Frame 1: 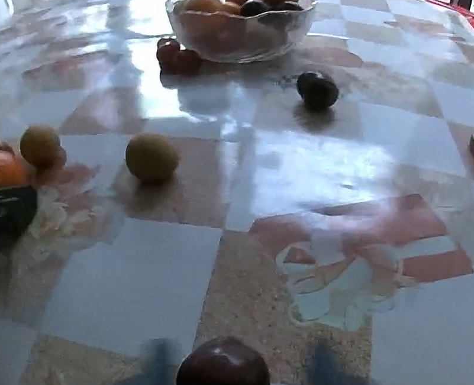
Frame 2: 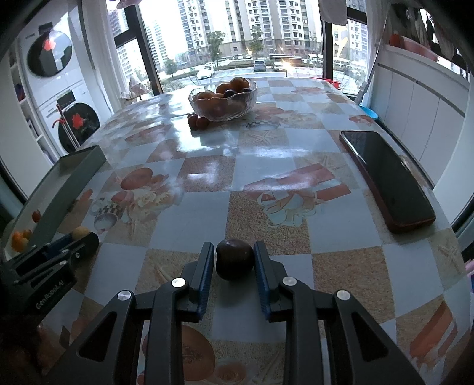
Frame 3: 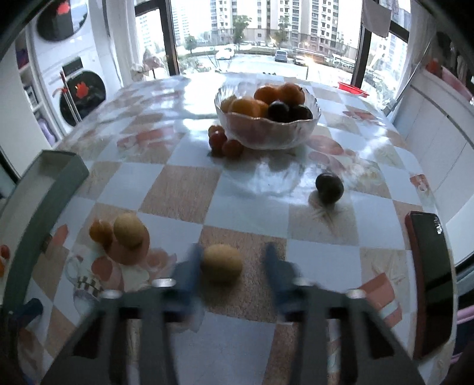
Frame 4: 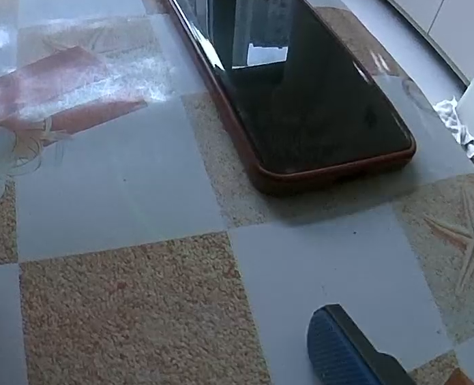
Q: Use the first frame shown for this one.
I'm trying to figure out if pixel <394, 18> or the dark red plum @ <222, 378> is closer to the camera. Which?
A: dark red plum @ <222, 378>
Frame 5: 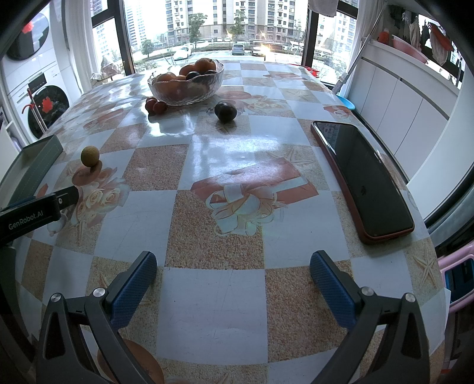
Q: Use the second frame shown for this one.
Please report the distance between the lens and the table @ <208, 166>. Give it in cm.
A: 20.7
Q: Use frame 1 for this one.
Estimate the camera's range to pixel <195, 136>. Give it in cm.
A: 21.3
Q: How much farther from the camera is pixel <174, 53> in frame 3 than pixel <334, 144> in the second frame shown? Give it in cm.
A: 101.5
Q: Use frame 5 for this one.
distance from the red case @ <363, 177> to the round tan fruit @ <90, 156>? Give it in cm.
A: 29.3
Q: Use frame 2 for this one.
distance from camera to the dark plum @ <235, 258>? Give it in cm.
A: 10.9
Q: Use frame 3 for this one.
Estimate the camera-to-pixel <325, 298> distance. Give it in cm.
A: 6.6
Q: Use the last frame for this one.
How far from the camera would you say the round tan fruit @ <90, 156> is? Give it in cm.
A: 15.8
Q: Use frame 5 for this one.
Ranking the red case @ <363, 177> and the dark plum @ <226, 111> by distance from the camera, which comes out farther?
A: dark plum
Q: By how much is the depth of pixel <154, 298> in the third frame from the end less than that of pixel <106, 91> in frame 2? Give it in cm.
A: 118.7
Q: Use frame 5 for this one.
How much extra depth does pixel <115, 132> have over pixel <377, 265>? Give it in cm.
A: 11.0
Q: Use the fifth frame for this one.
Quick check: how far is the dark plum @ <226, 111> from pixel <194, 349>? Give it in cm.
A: 22.5
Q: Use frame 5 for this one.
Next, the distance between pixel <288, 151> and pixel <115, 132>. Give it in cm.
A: 23.8
